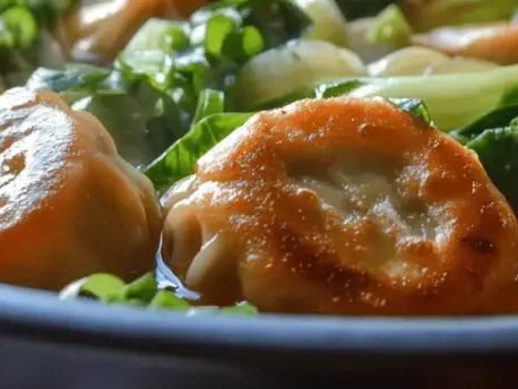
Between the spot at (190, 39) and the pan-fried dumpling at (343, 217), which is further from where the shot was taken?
Looks like the spot at (190, 39).
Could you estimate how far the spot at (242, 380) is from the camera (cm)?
Estimated at 30.9 cm.
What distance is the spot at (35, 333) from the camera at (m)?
It's roughly 0.312 m from the lens.
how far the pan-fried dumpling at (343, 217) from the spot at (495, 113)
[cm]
About 6.6 cm.
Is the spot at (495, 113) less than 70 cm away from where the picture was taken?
Yes
